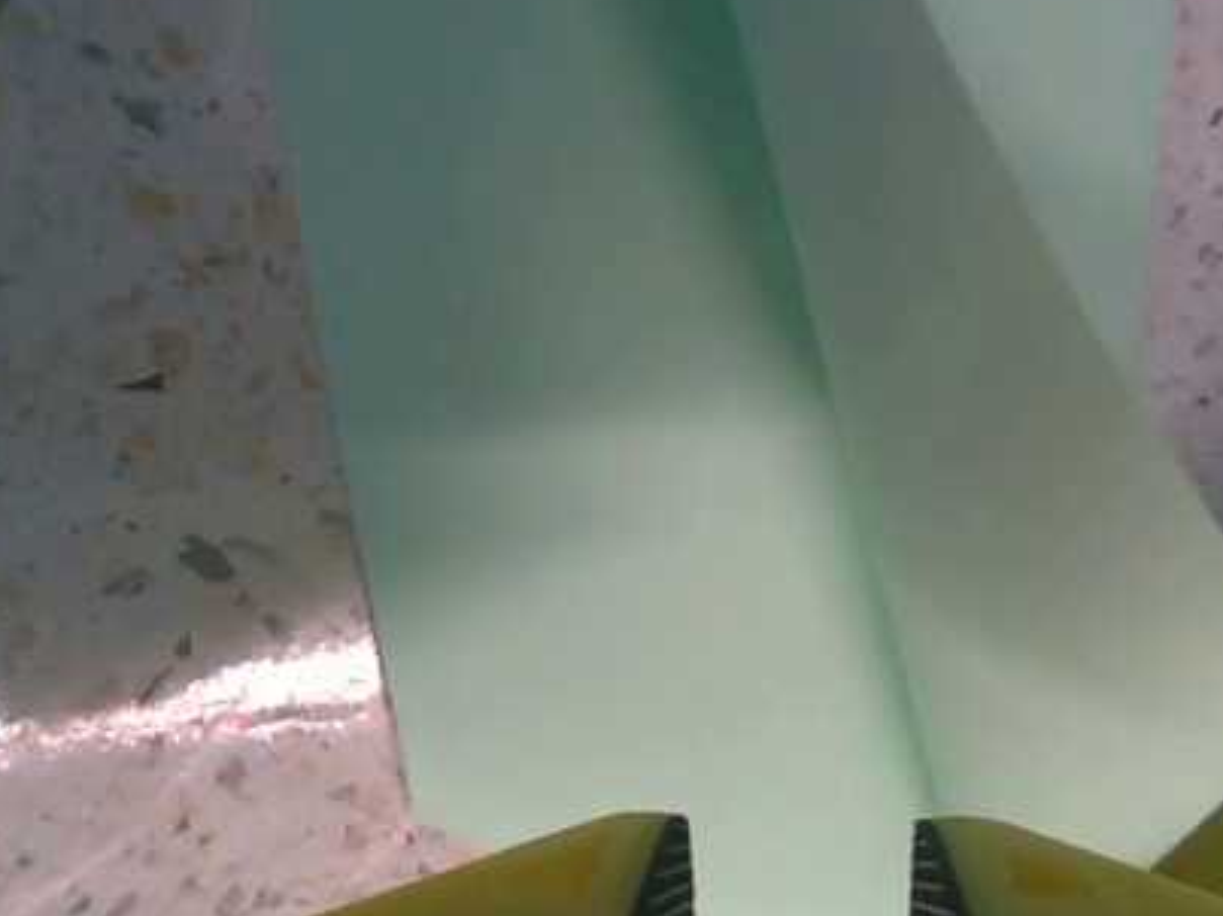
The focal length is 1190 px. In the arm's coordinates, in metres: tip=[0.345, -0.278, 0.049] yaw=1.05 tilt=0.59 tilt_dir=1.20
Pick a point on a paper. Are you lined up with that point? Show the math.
Paper: at (669, 559)
Spot straight below the gripper: (601, 649)
Error right in the picture ≈ 0.008 m
Error up in the picture ≈ 0.008 m
Picture right, in the arm's axes = (cos(yaw), sin(yaw)) = (cos(1.05), sin(1.05)) = (0.498, 0.867)
Picture up, in the arm's axes = (-sin(yaw), cos(yaw)) = (-0.867, 0.498)
Move = error right × picture right + error up × picture up = 0.008 × (0.498, 0.867) + 0.008 × (-0.867, 0.498) = (-0.003, 0.011) m
New position = tip + move = (0.345, -0.278) + (-0.003, 0.011) = (0.342, -0.267) m
Distance to move = √((-0.003)² + 0.011²) = 0.011 m
Lined up (within 0.02 m)? 0.011 < 0.02, so yes
